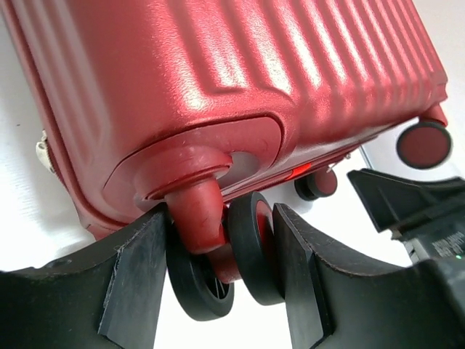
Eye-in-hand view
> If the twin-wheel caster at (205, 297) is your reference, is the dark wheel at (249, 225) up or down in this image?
up
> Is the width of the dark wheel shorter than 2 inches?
yes
